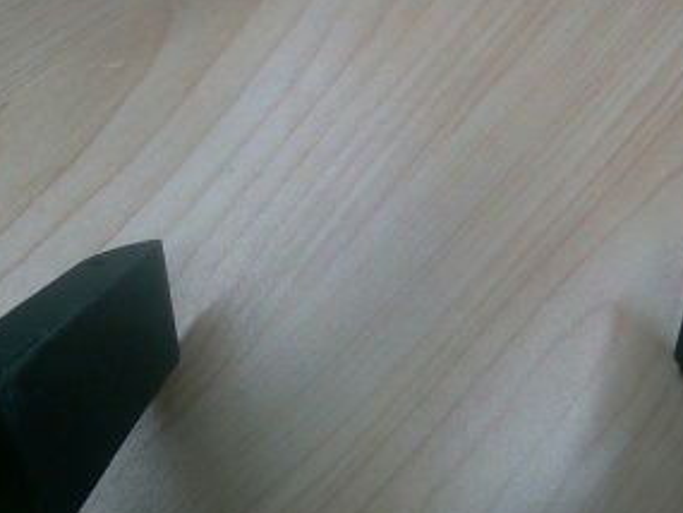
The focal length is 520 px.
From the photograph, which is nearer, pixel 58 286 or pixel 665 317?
pixel 58 286

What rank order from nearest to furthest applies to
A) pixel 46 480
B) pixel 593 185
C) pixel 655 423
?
1. pixel 46 480
2. pixel 655 423
3. pixel 593 185

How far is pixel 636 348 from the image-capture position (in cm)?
11.7

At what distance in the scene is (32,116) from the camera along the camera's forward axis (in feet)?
0.52

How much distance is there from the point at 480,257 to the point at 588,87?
6.6 centimetres

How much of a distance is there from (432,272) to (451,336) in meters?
0.02

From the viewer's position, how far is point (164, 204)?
5.64 inches

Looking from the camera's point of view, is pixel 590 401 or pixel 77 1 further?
pixel 77 1

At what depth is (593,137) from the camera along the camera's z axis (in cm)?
14.1

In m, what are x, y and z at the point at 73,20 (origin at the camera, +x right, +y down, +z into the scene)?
(-0.086, -0.076, 0.174)

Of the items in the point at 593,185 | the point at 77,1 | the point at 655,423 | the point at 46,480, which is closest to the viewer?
the point at 46,480

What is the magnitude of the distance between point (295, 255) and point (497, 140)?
6.5 centimetres

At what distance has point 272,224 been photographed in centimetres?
13.8

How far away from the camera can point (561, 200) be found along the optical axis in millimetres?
134

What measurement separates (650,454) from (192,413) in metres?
0.10

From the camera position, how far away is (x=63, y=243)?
14.1 cm

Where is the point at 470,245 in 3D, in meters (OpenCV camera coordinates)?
(0.033, -0.003, 0.131)

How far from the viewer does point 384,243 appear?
0.438 ft

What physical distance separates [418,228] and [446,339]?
0.098 ft

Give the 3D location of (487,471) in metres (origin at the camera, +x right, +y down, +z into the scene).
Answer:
(0.032, 0.047, 0.110)

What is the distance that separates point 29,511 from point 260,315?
0.07m

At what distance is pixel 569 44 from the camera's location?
156 mm
